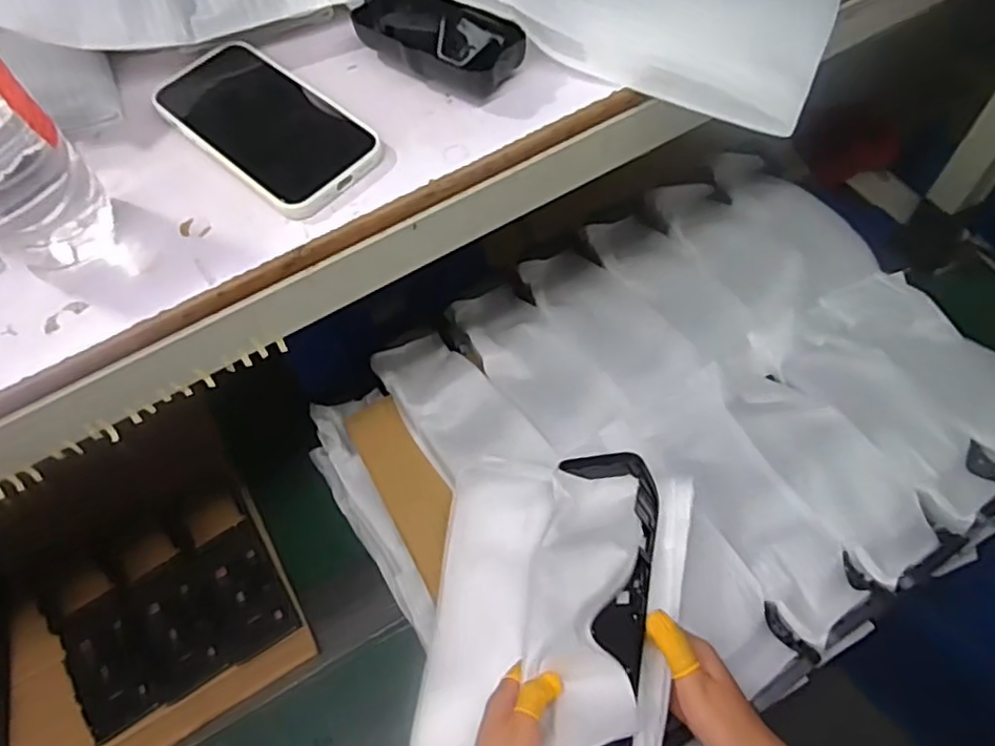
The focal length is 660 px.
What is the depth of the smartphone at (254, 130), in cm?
40.8
